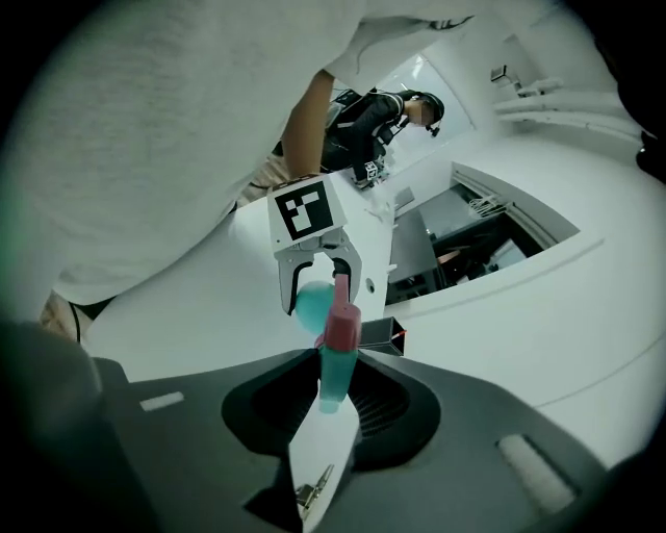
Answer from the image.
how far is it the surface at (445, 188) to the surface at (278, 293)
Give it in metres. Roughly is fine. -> Close to 2.62 m.
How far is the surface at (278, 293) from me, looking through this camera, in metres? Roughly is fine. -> The camera is 0.34 m from the surface at (278, 293).
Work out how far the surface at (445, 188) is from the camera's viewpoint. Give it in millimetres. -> It's roughly 1864 mm from the lens.
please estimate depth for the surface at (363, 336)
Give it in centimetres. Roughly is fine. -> Close to 44 cm.
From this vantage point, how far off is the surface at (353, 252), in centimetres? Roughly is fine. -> About 22 cm from the camera.
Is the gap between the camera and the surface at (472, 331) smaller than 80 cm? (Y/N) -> Y.
